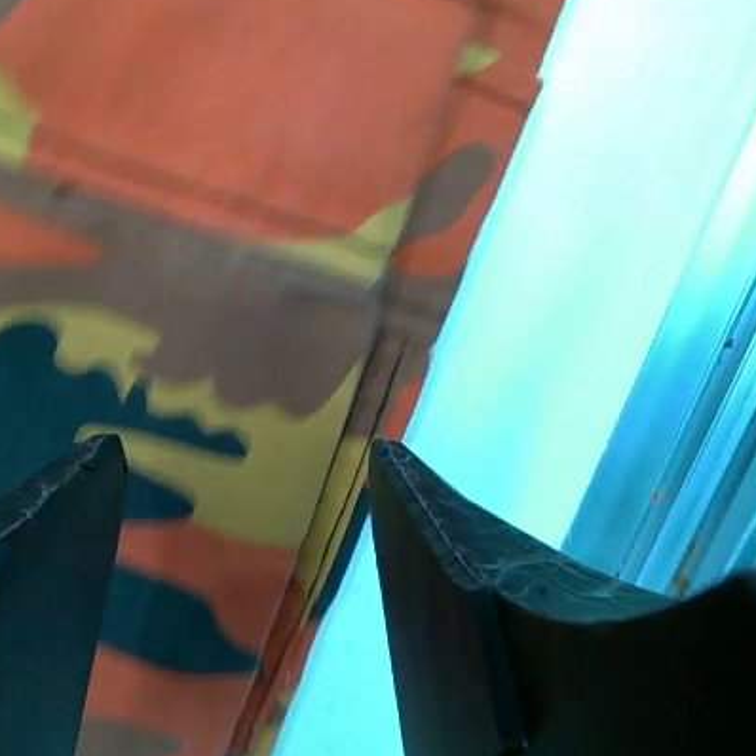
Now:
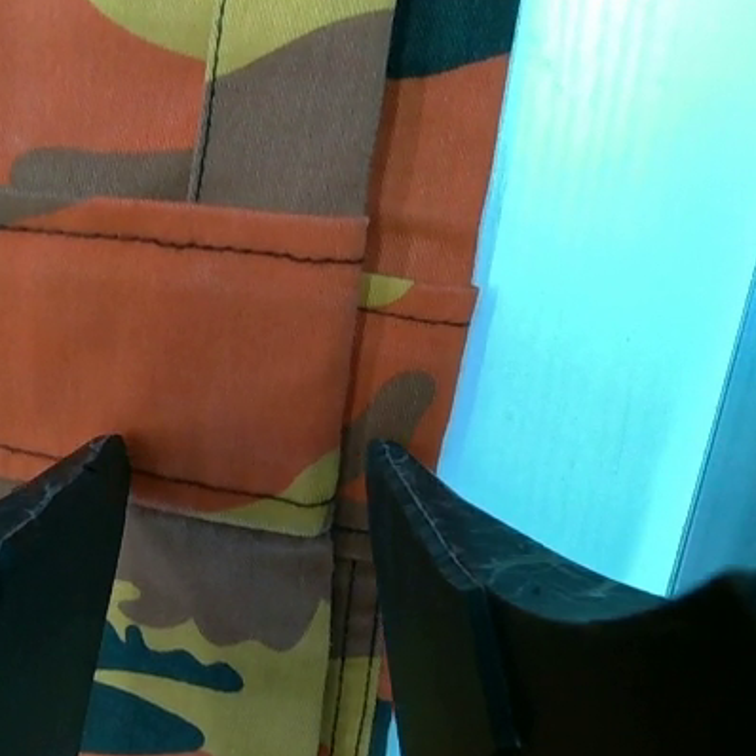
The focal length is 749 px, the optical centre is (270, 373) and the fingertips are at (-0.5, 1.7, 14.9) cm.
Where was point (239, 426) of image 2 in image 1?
[326, 149]
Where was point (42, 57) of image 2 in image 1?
out of view
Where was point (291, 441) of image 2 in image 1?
[374, 176]
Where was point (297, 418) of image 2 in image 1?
[385, 152]
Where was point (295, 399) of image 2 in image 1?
[388, 131]
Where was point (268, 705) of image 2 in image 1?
[268, 479]
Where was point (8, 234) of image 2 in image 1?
out of view
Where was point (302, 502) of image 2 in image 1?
[364, 249]
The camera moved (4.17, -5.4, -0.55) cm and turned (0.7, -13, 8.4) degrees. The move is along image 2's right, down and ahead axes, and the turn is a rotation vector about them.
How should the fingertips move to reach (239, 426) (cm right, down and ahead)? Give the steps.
In image 1: (326, 149)
Lens distortion: small
Without the rotation = (326, 149) rotated by (-0.7, 13, -8.4) degrees = (467, 132)
Parallax in y = 132 - 426 = -294 px
Pixels from centre = 132 - 373 = -241 px
Depth = (focal length * move down - pixels from centre * move ahead) / parallax = (749 * (-5.4) - (-241) * (-0.55)) / (-294) = (-4044.6 - 132.55) / (-294) = -4177.15 / (-294) = 14.2 cm
Right of the camera = (x - centre x) * depth / focal length = (239 - 270) * 14.2 / 749 = -0.6 cm
Down from the camera = (y - centre y) * depth / focal length = (426 - 373) * 14.2 / 749 = 1.0 cm
Offset = (right, down, depth) - fingertips = (-0.6, 1.0, 14.2) - (-0.5, 1.7, 14.9) = (-0.1, -0.7, -0.7) cm
Between the fingers? maybe
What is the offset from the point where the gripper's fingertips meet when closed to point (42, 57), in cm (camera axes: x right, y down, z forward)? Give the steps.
In image 1: out of view, so can't triangulate
Depth by eye ≈ 13.8 cm
Right of the camera = (x - centre x) * depth / focal length = (42 - 270) * 13.8 / 749 = -4.2 cm
Down from the camera = (y - centre y) * depth / focal length = (57 - 373) * 13.8 / 749 = -5.8 cm
Offset = (right, down, depth) - fingertips = (-4.2, -5.8, 13.8) - (-0.5, 1.7, 14.9) = (-3.7, -7.5, -1.1) cm
Between the fingers? no
